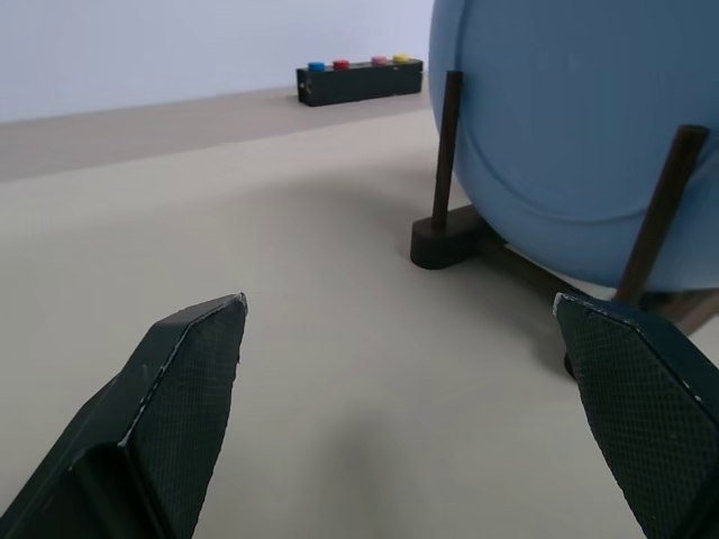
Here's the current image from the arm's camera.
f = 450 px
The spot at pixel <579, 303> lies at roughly 9.4 cm from the camera.
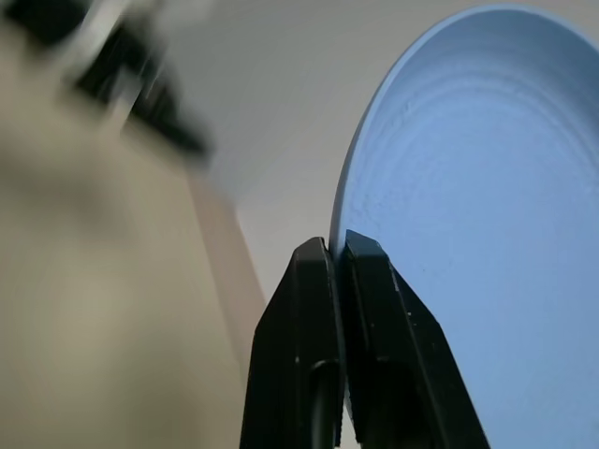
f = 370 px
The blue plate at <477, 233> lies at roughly 13.6 cm from the camera.
